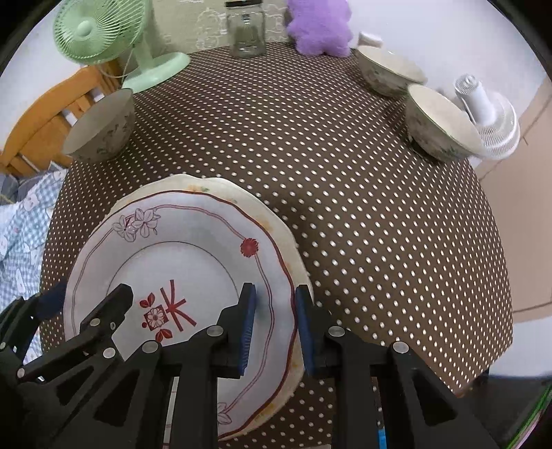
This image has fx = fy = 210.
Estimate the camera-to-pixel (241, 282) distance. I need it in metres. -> 0.13 m, roughly.
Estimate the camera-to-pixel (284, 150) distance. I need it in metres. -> 0.22 m, roughly.
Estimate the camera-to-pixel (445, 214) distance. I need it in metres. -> 0.19 m, roughly.
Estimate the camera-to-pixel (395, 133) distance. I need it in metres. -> 0.24 m, roughly.
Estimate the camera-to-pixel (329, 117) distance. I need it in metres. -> 0.24 m, roughly.
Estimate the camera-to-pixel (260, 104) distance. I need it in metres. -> 0.25 m, roughly.
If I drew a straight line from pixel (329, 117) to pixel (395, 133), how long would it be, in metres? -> About 0.10 m, straight-line.
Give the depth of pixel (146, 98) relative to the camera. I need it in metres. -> Approximately 0.28 m.
